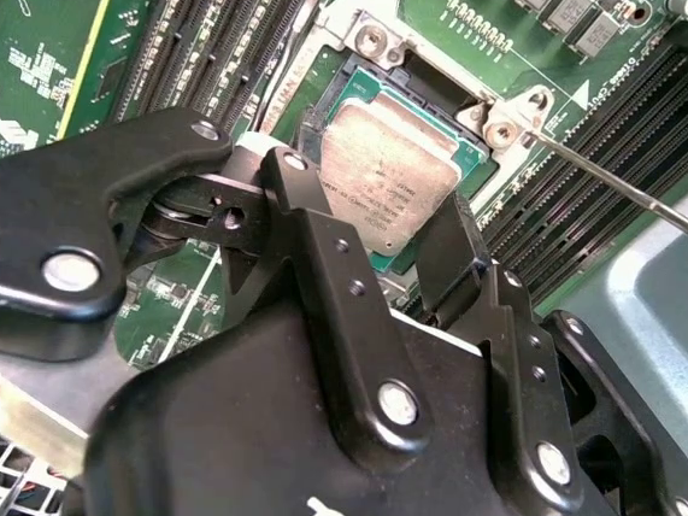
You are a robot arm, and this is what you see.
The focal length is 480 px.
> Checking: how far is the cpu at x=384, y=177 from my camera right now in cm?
14.7 centimetres.
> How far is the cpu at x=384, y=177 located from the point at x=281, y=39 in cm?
5.0 centimetres.
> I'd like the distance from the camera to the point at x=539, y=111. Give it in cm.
14.3 centimetres.
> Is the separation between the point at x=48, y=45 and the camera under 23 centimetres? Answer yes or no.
Yes.
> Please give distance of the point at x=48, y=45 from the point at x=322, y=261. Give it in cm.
11.6 centimetres.
